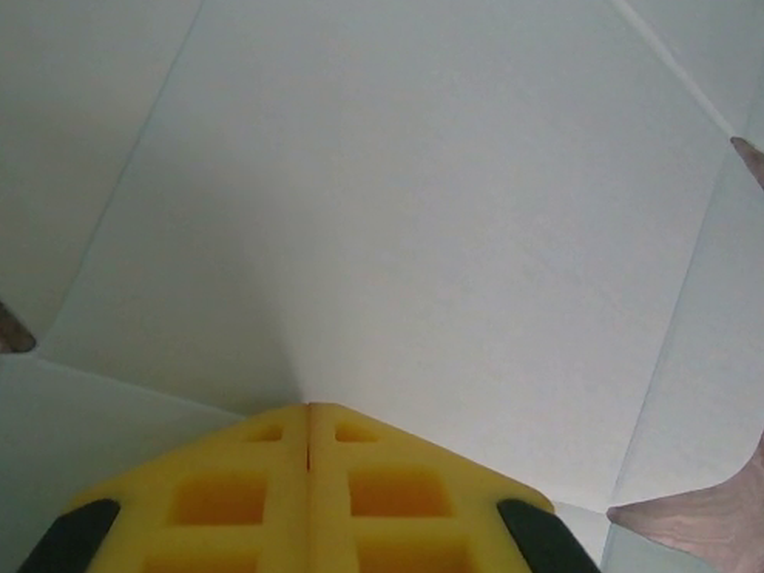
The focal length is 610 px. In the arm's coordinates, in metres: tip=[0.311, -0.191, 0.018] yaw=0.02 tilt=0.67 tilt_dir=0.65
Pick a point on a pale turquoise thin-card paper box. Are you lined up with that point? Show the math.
Pale turquoise thin-card paper box: at (412, 150)
Spot straight below the gripper: (291, 431)
Offset right in the image ≈ 0.024 m
Offset up in the image ≈ 0.045 m
Image right, in the arm's axes = (cos(yaw), sin(yaw)) = (cos(0.02), sin(0.02)) = (1.000, 0.020)
Image up, in the arm's axes = (-sin(yaw), cos(yaw)) = (-0.020, 1.000)
Move = offset right × image right + offset up × image up = 0.024 × (1.000, 0.020) + 0.045 × (-0.020, 1.000) = (0.023, 0.045) m
Goal = tip + move = (0.311, -0.191) + (0.023, 0.045) = (0.334, -0.146) m
Length of the move = √(0.023² + 0.045²) = 0.051 m
Lined up (within 0.02 m)? 0.051 ≥ 0.02, so no
